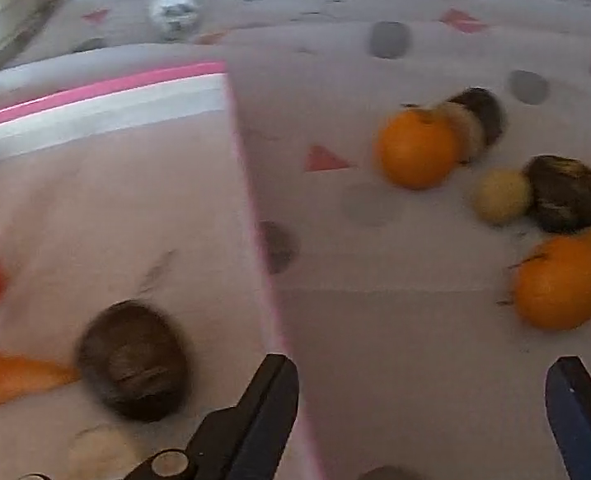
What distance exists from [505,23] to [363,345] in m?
0.30

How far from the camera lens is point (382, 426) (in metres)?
0.17

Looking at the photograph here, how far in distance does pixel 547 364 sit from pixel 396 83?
7.65 inches

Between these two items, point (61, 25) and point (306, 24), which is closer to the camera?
point (306, 24)

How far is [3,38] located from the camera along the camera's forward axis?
1.124ft

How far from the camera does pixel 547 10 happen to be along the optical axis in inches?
14.28

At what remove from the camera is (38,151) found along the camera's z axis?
265mm

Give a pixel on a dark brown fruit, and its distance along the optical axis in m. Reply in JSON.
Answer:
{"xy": [134, 371], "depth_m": 0.160}

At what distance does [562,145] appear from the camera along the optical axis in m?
0.27

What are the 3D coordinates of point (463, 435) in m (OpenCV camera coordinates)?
(0.058, 0.072, 0.166)

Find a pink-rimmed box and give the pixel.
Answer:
(251,182)

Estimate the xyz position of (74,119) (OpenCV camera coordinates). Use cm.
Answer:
(-12.9, -6.5, 26.4)

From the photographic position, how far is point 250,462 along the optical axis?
0.08m

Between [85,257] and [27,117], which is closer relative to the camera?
[85,257]

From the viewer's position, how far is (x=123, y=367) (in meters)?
0.16

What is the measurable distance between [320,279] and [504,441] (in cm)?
9.9

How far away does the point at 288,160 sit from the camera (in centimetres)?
25.7

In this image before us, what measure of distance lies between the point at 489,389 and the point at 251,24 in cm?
29.6

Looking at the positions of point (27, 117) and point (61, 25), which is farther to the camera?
point (61, 25)

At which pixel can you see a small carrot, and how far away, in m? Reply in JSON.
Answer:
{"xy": [3, 379], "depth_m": 0.167}
